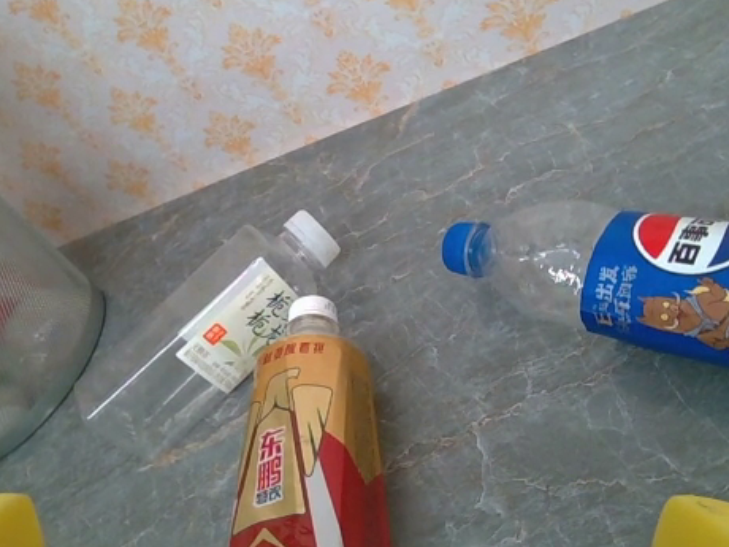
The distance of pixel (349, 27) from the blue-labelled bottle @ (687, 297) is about 36.2 cm.
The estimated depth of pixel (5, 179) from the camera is 68.4 cm.
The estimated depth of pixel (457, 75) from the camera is 53.0 cm.
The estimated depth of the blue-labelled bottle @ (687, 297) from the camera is 25.2 cm.
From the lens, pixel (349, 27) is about 51.0 cm away.
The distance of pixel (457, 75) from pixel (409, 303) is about 23.5 cm.
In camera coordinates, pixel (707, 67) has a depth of 40.0 cm.
